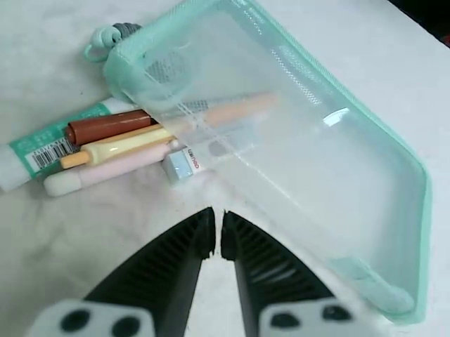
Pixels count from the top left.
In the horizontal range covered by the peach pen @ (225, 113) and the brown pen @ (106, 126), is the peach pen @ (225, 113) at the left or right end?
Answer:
Right.
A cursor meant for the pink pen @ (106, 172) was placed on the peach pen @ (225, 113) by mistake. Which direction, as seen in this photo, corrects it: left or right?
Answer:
Left.
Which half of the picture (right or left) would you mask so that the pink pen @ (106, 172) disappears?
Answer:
Left.
